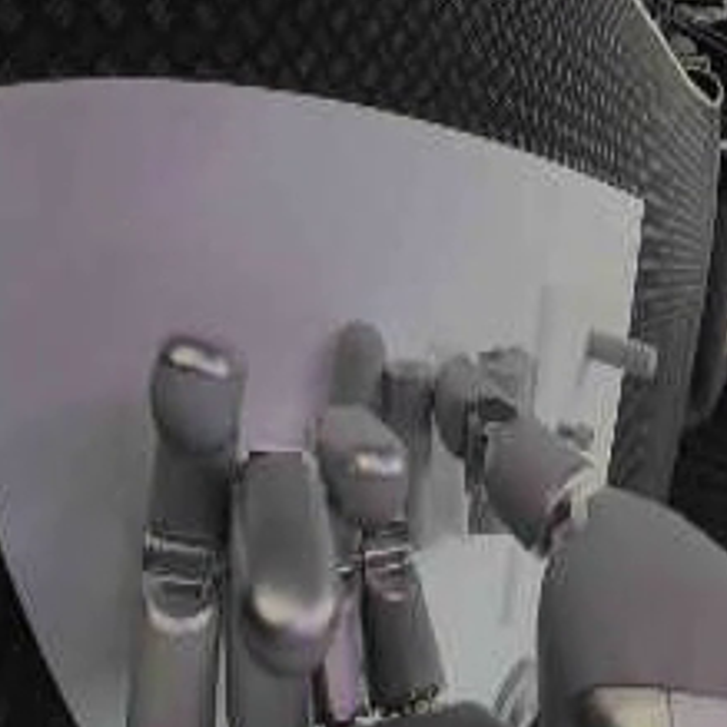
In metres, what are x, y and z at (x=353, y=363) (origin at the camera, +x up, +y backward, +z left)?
(0.000, -0.147, 0.003)

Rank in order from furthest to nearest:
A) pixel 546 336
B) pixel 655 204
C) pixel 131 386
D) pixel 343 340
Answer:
pixel 655 204 > pixel 546 336 > pixel 343 340 > pixel 131 386

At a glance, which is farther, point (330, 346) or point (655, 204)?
point (655, 204)

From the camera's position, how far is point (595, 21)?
22.1 centimetres

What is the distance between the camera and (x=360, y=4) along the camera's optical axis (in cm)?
12.9

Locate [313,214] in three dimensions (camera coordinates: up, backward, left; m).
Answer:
(0.035, -0.130, 0.015)

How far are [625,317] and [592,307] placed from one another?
3.12 inches

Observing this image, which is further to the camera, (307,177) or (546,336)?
(546,336)

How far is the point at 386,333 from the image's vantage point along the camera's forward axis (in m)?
0.154

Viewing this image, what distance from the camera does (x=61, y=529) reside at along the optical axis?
0.312 ft

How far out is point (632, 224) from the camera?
29.1cm

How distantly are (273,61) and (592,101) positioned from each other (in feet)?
0.669

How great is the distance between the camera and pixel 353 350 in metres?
0.146

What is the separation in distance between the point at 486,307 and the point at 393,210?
0.202 feet

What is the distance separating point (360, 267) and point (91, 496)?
3.70 inches

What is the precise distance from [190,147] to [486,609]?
23.3cm

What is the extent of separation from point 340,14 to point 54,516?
5.28 inches

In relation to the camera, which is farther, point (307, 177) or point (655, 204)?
point (655, 204)

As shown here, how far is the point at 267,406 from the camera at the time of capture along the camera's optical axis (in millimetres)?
129

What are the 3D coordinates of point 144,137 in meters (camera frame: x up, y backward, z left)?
(0.044, -0.098, 0.053)

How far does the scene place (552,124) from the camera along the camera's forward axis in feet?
0.677

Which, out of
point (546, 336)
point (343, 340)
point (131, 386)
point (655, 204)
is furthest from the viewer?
point (655, 204)

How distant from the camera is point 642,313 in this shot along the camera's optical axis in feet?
1.134
